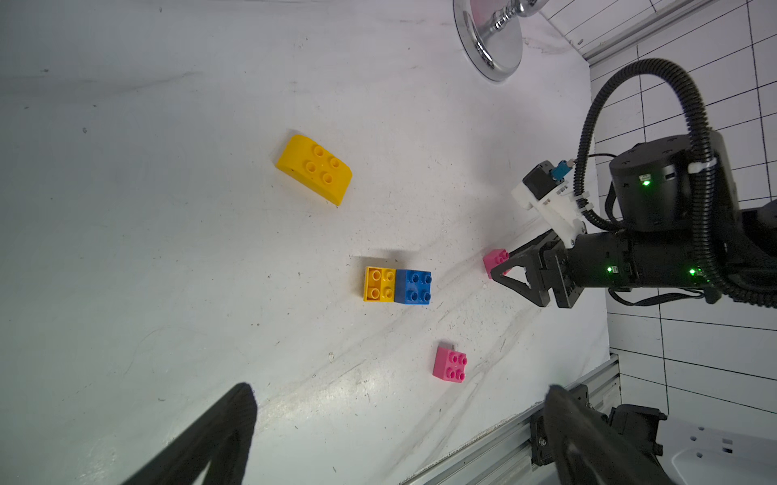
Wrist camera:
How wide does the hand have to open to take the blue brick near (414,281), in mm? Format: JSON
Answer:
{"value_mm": 36}
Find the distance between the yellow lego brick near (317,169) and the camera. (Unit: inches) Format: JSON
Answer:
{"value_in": 9.4}
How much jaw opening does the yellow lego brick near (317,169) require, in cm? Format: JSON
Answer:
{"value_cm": 3.5}
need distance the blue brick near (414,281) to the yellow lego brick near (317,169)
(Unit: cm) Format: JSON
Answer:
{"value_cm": 13.3}
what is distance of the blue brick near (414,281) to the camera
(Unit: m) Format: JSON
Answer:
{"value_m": 0.268}
